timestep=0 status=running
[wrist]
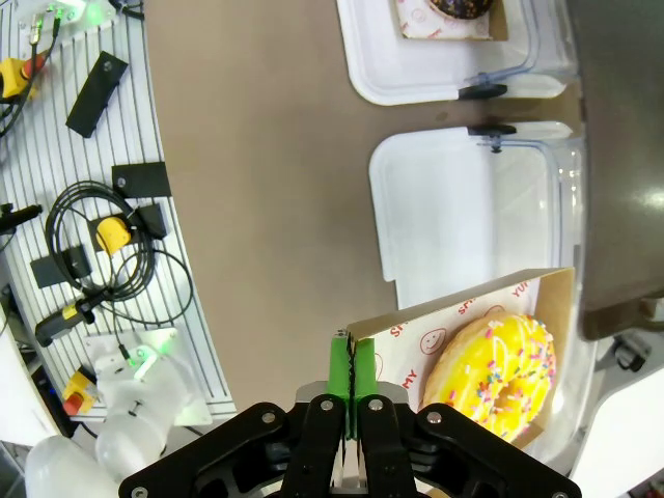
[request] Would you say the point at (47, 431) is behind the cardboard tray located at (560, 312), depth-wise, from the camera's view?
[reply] Yes
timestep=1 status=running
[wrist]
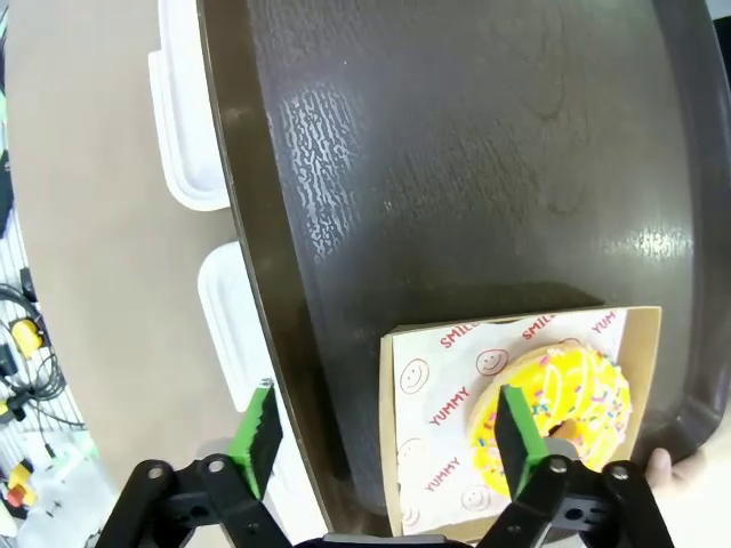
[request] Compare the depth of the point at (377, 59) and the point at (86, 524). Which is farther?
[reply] point at (86, 524)
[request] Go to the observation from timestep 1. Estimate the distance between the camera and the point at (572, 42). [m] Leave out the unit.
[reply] 0.248
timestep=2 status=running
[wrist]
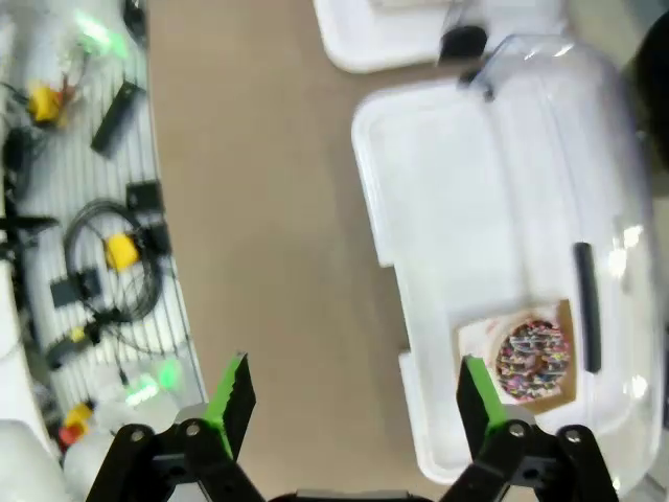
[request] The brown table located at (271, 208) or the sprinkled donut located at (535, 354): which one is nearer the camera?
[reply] sprinkled donut
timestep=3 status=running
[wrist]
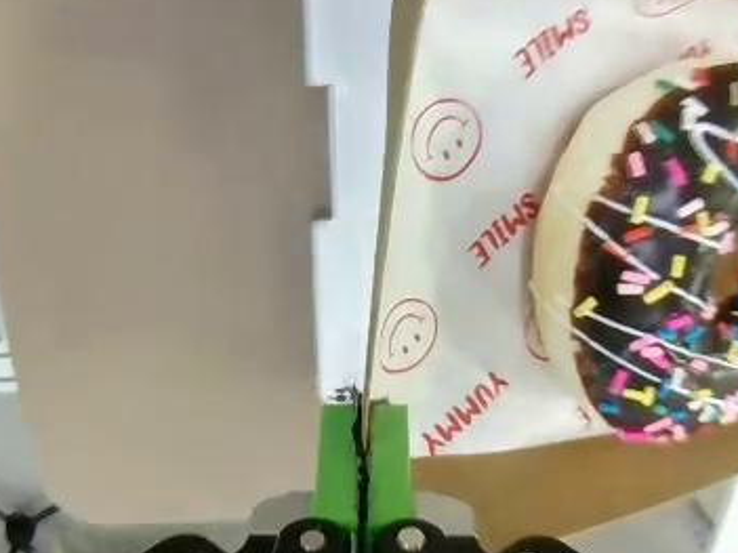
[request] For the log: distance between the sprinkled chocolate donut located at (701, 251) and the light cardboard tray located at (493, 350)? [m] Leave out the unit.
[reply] 0.057
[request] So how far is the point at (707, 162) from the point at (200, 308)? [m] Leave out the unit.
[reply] 0.492
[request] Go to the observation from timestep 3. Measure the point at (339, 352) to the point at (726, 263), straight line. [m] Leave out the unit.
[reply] 0.458
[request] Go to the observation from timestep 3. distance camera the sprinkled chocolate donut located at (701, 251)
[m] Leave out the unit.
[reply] 0.144
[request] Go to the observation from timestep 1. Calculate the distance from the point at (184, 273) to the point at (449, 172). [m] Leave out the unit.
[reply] 0.301
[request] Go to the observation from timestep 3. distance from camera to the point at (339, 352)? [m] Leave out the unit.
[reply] 0.595
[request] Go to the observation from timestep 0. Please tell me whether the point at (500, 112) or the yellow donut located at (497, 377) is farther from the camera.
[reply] point at (500, 112)
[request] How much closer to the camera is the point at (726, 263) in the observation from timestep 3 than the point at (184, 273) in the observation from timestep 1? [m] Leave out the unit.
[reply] 0.267
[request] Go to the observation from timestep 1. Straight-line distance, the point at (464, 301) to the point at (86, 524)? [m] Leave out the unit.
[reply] 0.731
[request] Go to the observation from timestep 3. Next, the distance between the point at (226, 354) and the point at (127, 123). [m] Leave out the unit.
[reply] 0.202
